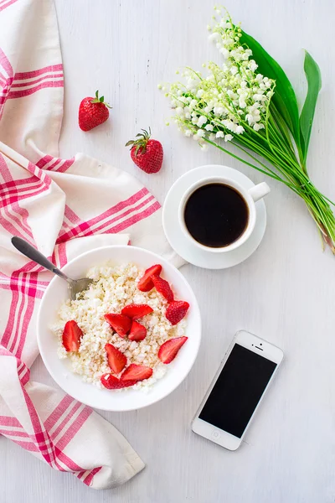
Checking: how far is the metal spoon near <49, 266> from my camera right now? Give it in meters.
0.733 meters

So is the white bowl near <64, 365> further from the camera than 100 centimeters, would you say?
no

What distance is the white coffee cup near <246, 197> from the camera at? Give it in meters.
0.742 meters

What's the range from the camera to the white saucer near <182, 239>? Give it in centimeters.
78.0 centimeters

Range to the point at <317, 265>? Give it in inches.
32.0 inches

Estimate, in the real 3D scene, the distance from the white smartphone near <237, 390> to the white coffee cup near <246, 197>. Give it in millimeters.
222 millimeters

